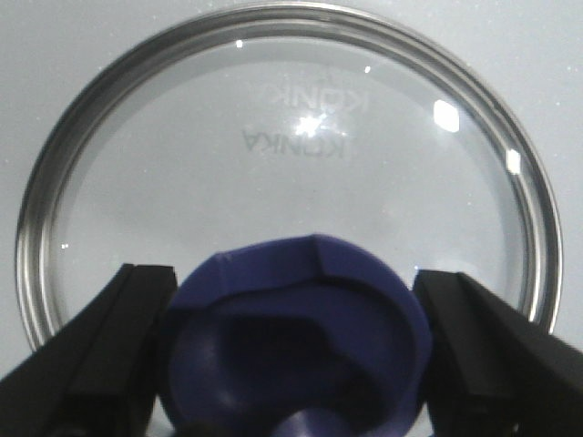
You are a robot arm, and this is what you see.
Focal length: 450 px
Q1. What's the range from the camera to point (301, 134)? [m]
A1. About 0.154 meters.

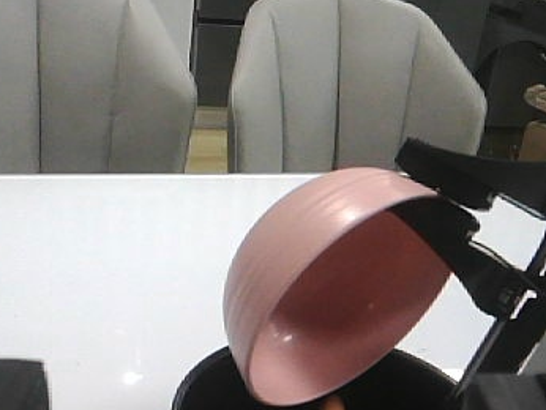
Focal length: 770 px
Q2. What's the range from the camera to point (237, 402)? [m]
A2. About 0.452 meters.

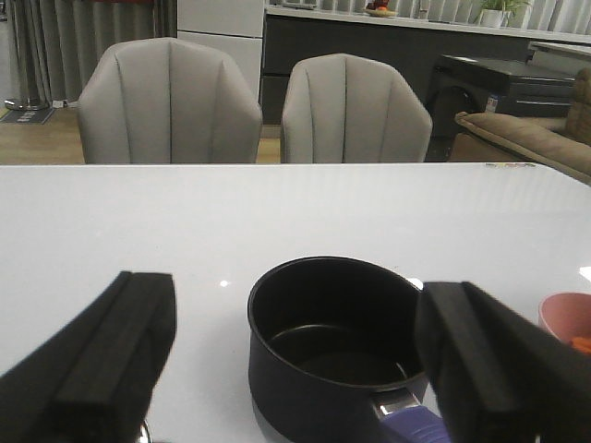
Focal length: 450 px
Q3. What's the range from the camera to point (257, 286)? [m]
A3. About 0.408 meters.

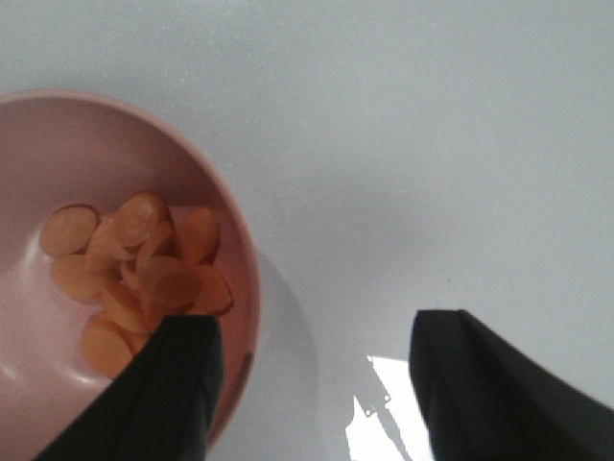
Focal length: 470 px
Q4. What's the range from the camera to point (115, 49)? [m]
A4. About 0.209 meters.

